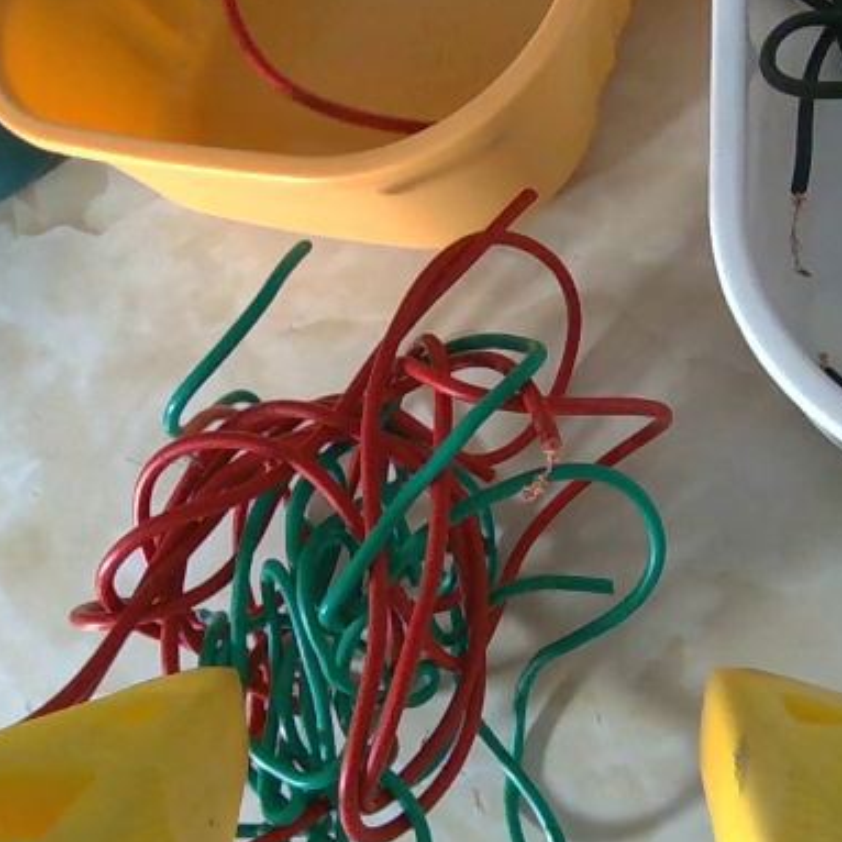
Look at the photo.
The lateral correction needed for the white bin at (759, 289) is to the right.
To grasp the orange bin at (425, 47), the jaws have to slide left.
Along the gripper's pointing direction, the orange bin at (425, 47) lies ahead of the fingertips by 20 centimetres.
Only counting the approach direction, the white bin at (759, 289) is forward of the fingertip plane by 6 centimetres.
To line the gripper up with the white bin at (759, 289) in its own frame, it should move 5 centimetres to the right and 3 centimetres up.
